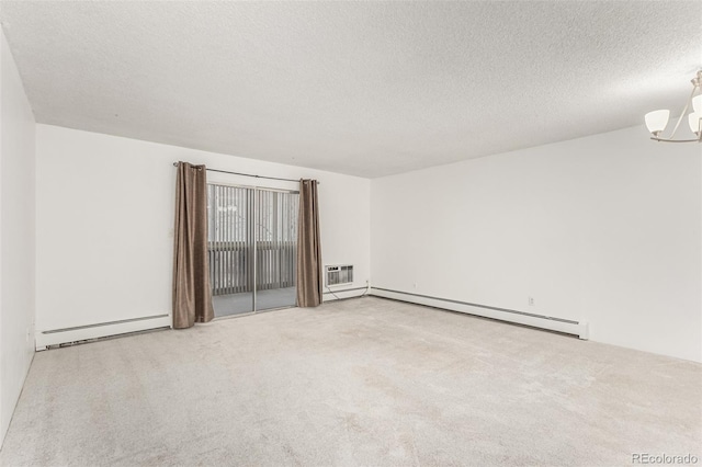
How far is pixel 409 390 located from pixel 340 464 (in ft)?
3.34

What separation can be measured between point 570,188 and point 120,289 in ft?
19.4

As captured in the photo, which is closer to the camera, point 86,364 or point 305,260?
point 86,364

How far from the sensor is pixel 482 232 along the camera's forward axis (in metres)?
5.24

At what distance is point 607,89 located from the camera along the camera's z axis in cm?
279

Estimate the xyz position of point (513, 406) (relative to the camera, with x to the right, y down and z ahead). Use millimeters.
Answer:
(1202, 1275, 2449)

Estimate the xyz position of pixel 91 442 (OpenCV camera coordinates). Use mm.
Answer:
(-1572, 1266, 2012)

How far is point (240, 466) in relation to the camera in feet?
5.93

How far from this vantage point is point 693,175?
3406 mm

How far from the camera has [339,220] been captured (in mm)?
6684

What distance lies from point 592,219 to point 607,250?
0.40m

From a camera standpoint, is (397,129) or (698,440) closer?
(698,440)

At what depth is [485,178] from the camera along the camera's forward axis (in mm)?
5207

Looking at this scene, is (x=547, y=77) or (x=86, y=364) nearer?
(x=547, y=77)

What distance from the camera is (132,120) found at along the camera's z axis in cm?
356

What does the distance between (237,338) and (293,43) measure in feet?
10.9

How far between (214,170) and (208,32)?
3220 mm

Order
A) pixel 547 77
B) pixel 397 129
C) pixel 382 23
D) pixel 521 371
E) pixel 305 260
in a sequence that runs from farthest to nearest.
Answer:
pixel 305 260 → pixel 397 129 → pixel 521 371 → pixel 547 77 → pixel 382 23

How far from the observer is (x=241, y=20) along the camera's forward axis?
191cm

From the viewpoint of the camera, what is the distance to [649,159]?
3658 millimetres

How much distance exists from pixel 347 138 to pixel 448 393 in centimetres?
306

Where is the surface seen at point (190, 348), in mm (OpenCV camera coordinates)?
(-1794, 1280, 3707)

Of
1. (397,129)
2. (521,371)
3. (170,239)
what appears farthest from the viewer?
(170,239)
